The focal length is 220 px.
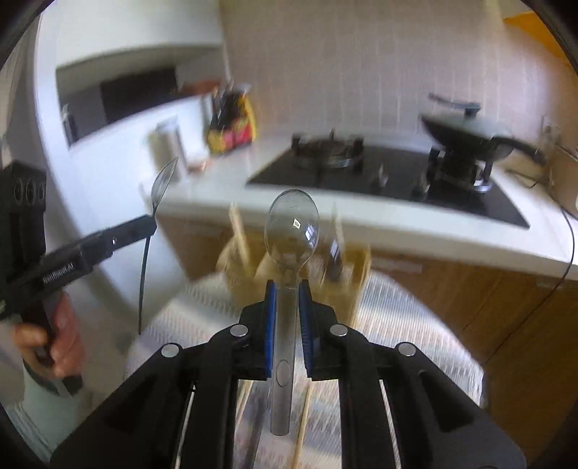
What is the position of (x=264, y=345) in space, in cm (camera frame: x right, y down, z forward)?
(-0.9, 4.1, 7.4)

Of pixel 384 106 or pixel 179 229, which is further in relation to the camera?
pixel 384 106

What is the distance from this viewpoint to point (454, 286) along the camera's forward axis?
0.39 metres

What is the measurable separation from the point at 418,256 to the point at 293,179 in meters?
0.34

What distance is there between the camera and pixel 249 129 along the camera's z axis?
0.86 metres

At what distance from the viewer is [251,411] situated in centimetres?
24.4

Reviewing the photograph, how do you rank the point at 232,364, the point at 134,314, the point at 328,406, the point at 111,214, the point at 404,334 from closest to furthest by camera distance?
1. the point at 232,364
2. the point at 328,406
3. the point at 404,334
4. the point at 111,214
5. the point at 134,314

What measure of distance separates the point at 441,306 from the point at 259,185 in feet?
1.82

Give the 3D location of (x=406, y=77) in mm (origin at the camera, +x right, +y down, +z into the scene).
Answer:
(440, -588, 588)

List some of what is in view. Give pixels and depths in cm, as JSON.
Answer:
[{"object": "yellow slatted utensil basket", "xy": [347, 274], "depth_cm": 26.8}, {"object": "lidded pan", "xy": [466, 133], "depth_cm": 34.6}, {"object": "black hob", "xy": [397, 176], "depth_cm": 50.5}, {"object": "chopstick", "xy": [238, 231], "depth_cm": 30.7}, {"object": "striped cloth", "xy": [415, 325], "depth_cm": 30.7}]

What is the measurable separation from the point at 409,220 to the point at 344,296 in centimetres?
22.4

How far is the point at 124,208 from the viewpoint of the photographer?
0.52m

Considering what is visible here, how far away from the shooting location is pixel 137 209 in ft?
1.87

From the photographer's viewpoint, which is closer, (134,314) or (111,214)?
(111,214)

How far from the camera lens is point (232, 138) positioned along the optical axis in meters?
0.80

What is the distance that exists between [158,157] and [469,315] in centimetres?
104.5

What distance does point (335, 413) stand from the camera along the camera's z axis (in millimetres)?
228

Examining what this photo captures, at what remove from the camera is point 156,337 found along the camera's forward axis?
35.4 cm
